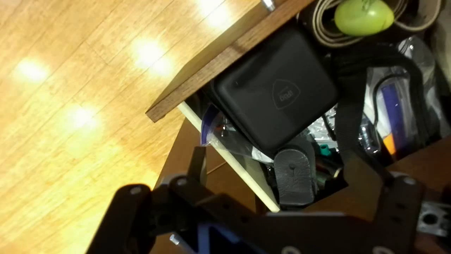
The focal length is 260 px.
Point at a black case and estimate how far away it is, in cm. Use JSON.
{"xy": [274, 74], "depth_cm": 28.7}
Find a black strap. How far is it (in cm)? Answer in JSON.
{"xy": [350, 109], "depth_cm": 31.2}
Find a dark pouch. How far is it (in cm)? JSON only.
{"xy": [292, 179], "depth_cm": 35.7}
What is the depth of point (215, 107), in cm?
31.7
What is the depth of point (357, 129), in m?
0.322
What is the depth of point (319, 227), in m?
0.090
